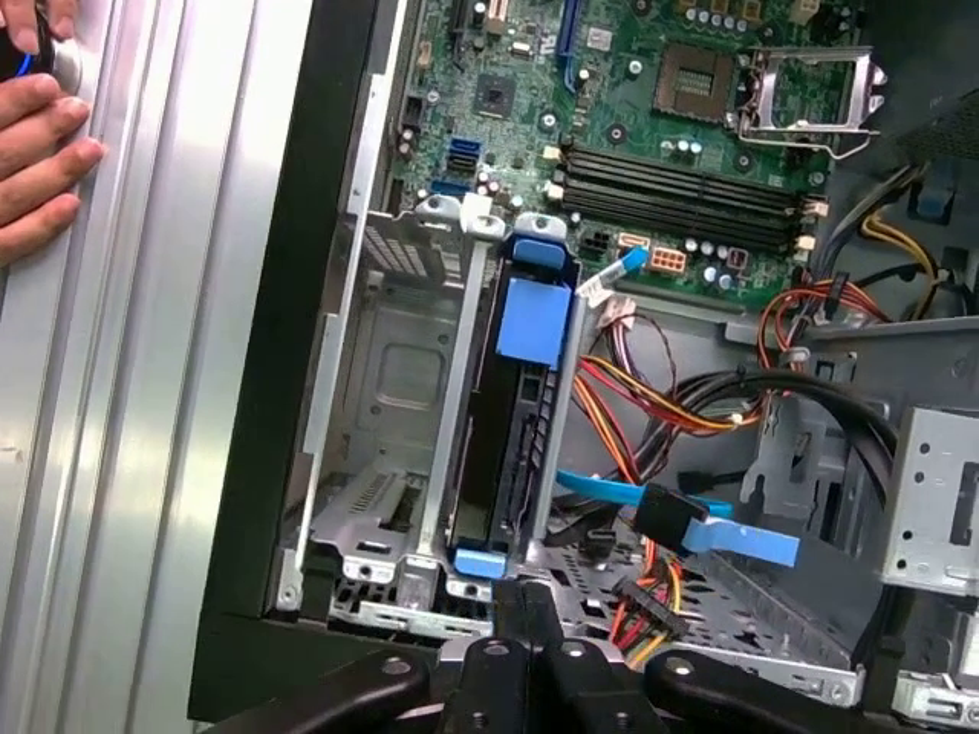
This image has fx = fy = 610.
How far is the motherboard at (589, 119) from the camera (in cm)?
34.8
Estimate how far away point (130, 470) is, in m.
0.36
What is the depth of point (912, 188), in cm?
35.7
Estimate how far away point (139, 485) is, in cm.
35.6
